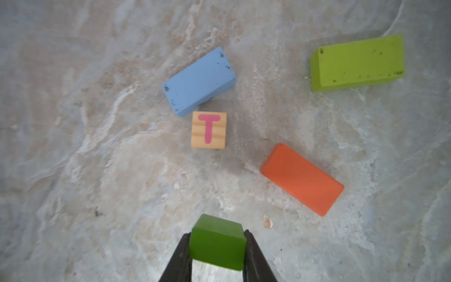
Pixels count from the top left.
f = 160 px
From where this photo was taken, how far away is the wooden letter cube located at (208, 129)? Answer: 5.5 in
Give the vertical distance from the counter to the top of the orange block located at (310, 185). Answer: 0.6 in
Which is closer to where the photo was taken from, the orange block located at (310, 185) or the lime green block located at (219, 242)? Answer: the lime green block
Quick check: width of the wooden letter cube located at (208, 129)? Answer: 1.2 in
